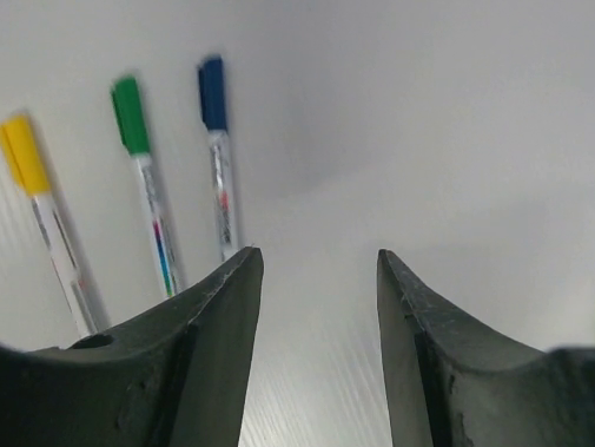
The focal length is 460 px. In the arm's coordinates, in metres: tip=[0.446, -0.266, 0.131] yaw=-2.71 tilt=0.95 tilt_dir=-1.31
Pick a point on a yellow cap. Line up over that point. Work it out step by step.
Yellow cap: pixel (15, 135)
Going straight down, the gripper lands at: (296, 249)
Error right in the picture ≈ -0.143 m
Error up in the picture ≈ 0.058 m
Picture right, in the arm's axes = (cos(yaw), sin(yaw)) = (cos(-2.71), sin(-2.71)) = (-0.908, -0.418)
Picture up, in the arm's axes = (-sin(yaw), cos(yaw)) = (0.418, -0.908)
Move = error right · picture right + error up · picture up = -0.143 · (-0.908, -0.418) + 0.058 · (0.418, -0.908) = (0.154, 0.007) m
New position = tip + move = (0.446, -0.266) + (0.154, 0.007) = (0.600, -0.259) m
Distance to move = √(0.154² + 0.007²) = 0.154 m
Lined up before moving (within 0.02 m)? 0.154 ≥ 0.02, so no
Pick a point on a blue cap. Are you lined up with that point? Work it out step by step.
Blue cap: pixel (212, 67)
Going straight down, the gripper lands at: (296, 249)
Error right in the picture ≈ -0.048 m
Error up in the picture ≈ 0.099 m
Picture right, in the arm's axes = (cos(yaw), sin(yaw)) = (cos(-2.71), sin(-2.71)) = (-0.908, -0.418)
Picture up, in the arm's axes = (-sin(yaw), cos(yaw)) = (0.418, -0.908)
Move = error right · picture right + error up · picture up = -0.048 · (-0.908, -0.418) + 0.099 · (0.418, -0.908) = (0.085, -0.070) m
New position = tip + move = (0.446, -0.266) + (0.085, -0.070) = (0.531, -0.336) m
Distance to move = √(0.085² + (-0.070)²) = 0.110 m
Lined up (within 0.02 m)? 0.110 ≥ 0.02, so no
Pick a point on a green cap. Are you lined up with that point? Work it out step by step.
Green cap: pixel (125, 94)
Going straight down, the gripper lands at: (296, 249)
Error right in the picture ≈ -0.091 m
Error up in the picture ≈ 0.082 m
Picture right, in the arm's axes = (cos(yaw), sin(yaw)) = (cos(-2.71), sin(-2.71)) = (-0.908, -0.418)
Picture up, in the arm's axes = (-sin(yaw), cos(yaw)) = (0.418, -0.908)
Move = error right · picture right + error up · picture up = -0.091 · (-0.908, -0.418) + 0.082 · (0.418, -0.908) = (0.117, -0.036) m
New position = tip + move = (0.446, -0.266) + (0.117, -0.036) = (0.563, -0.302) m
Distance to move = √(0.117² + (-0.036)²) = 0.122 m
Lined up (within 0.02 m)? 0.122 ≥ 0.02, so no
